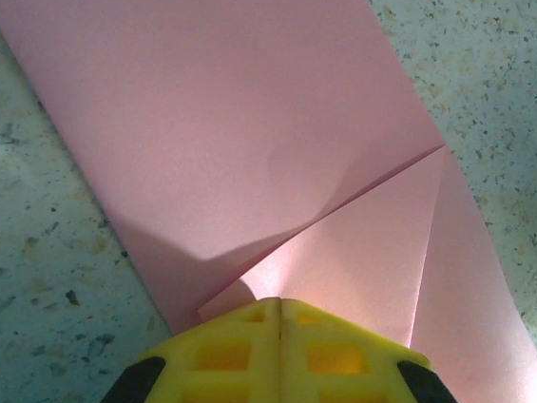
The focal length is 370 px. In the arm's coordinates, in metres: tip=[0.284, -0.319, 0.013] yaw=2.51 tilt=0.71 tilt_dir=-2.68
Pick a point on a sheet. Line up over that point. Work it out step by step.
Sheet: at (219, 100)
Going straight down, the gripper lands at: (275, 318)
Offset right in the picture ≈ -0.016 m
Offset up in the picture ≈ 0.056 m
Picture right, in the arm's axes = (cos(yaw), sin(yaw)) = (cos(2.51), sin(2.51)) = (-0.807, 0.590)
Picture up, in the arm's axes = (-sin(yaw), cos(yaw)) = (-0.590, -0.807)
Move = offset right × picture right + offset up × picture up = -0.016 × (-0.807, 0.590) + 0.056 × (-0.590, -0.807) = (-0.020, -0.055) m
Goal = tip + move = (0.284, -0.319) + (-0.020, -0.055) = (0.264, -0.374) m
Length of the move = √((-0.020)² + (-0.055)²) = 0.059 m
Lined up before the move (within 0.02 m)? 0.059 ≥ 0.02, so no
